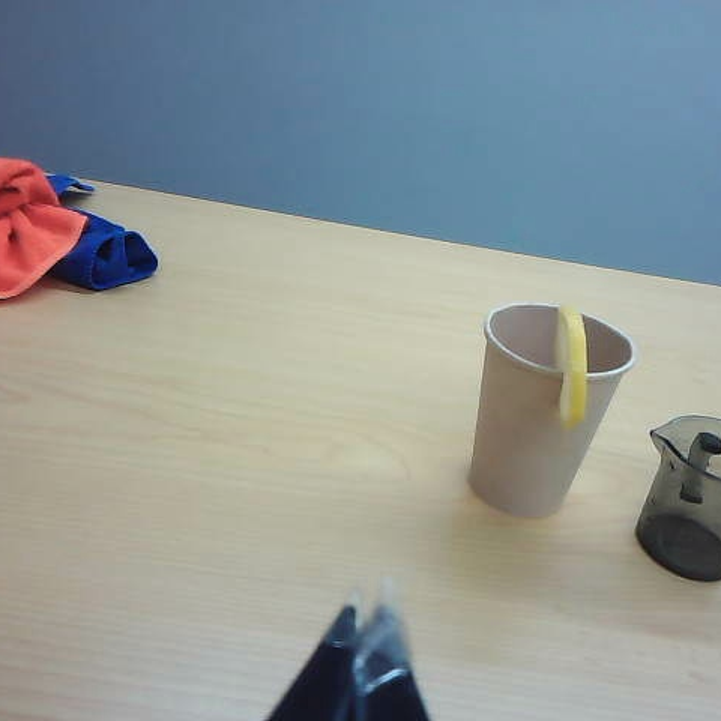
lens-to-lemon slice near 574,365 distance:
27 cm
the lemon slice near 574,365 lateral offset from jaws:
right by 7 cm
